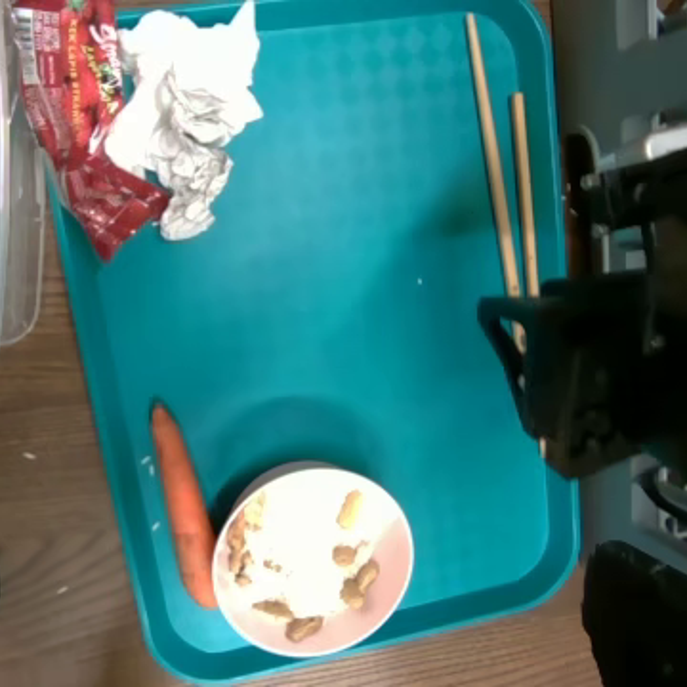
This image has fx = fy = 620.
the bowl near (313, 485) horizontal side vs hand:
right
the red wrapper left/right of gripper:
left
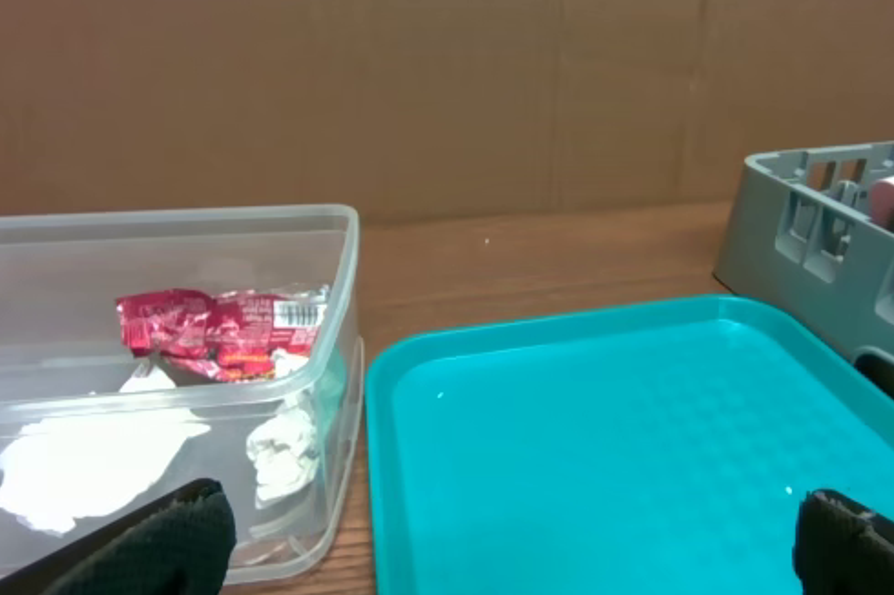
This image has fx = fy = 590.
the teal tray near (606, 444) horizontal side vs hand:
right
the red wrapper near (216, 334) left/right of gripper:
left
